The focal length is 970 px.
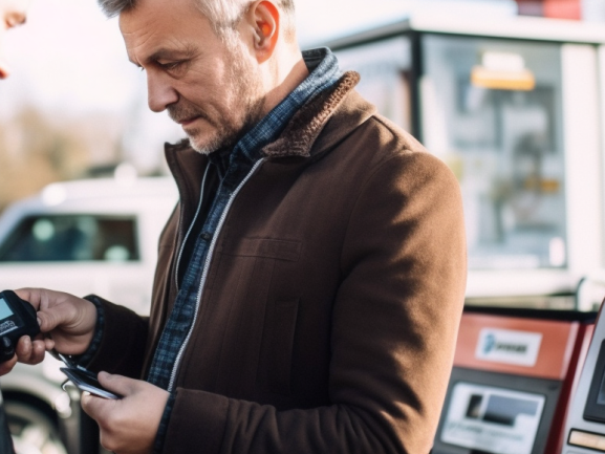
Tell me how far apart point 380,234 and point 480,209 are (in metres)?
5.08

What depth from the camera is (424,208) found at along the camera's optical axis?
1.84 meters

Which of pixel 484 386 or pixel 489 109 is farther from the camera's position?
pixel 489 109

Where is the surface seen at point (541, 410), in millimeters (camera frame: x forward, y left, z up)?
(2727, -643, -495)

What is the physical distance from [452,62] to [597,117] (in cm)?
116

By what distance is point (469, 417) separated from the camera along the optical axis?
9.79ft

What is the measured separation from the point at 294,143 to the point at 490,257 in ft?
15.9

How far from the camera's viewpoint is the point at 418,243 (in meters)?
1.80

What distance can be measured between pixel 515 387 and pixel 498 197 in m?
4.11

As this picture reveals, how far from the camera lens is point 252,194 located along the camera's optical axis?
6.75 ft

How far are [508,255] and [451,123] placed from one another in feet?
3.18

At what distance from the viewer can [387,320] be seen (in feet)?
5.80

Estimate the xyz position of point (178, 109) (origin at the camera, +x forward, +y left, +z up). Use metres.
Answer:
(2.14, 0.27, 0.26)

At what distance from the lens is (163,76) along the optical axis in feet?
6.96

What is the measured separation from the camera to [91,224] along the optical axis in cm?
665

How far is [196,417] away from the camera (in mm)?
1741

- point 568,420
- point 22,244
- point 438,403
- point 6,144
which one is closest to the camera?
point 438,403

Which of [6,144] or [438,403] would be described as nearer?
[438,403]

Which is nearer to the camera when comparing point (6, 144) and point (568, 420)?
point (568, 420)

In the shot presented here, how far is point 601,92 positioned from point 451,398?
171 inches

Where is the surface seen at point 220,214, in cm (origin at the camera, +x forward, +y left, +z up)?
(211, 18, 3)

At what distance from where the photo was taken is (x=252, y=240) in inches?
78.0

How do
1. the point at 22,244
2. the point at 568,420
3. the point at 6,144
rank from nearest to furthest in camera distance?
1. the point at 568,420
2. the point at 22,244
3. the point at 6,144
